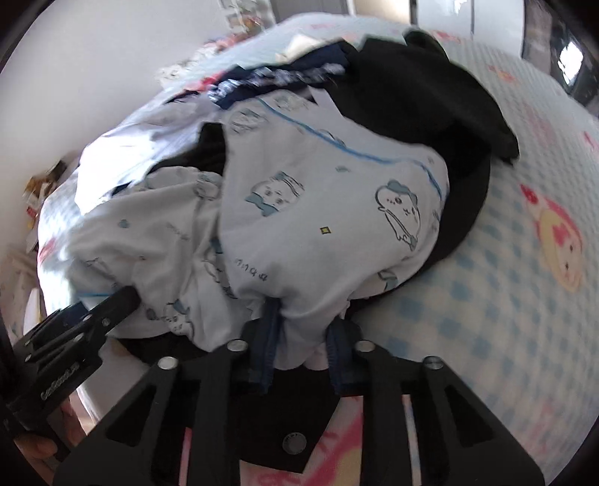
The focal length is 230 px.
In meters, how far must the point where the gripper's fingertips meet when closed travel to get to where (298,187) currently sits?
0.072

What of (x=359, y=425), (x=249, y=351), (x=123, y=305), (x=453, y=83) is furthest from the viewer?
(x=453, y=83)

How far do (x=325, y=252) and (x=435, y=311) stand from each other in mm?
90

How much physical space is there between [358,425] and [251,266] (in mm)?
109

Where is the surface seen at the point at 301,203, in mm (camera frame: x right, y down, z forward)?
(2, -22, 128)

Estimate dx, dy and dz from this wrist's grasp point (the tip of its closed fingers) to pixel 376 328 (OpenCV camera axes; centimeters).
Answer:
(4.7, 1.6, 0.1)

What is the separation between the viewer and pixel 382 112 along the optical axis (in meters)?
0.194

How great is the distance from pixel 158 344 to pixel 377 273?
0.503 ft

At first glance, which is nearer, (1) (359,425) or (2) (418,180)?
(1) (359,425)

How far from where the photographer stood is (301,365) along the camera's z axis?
11.0 cm

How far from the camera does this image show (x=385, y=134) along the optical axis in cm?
18.6

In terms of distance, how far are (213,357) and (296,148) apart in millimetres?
154

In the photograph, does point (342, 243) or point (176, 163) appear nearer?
point (342, 243)

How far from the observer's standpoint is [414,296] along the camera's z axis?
13.4 cm

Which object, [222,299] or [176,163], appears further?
[176,163]

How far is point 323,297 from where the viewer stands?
0.315ft

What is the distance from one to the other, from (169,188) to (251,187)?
0.058 meters

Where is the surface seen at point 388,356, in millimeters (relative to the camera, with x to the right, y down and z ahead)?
(31, 40, 69)

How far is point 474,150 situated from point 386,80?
0.112m

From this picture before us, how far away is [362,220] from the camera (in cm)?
11.2

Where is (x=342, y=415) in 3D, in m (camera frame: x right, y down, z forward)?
(0.025, 0.097, 0.101)

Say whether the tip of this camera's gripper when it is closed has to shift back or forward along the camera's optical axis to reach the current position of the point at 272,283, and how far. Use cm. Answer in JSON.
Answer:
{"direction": "back", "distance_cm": 2.9}

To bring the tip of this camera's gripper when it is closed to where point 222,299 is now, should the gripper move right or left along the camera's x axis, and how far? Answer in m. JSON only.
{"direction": "left", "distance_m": 0.041}

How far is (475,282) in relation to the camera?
129mm

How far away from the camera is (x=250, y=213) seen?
0.129m

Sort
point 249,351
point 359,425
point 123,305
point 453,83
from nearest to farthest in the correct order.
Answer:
1. point 249,351
2. point 359,425
3. point 123,305
4. point 453,83

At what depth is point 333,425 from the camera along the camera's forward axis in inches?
3.88
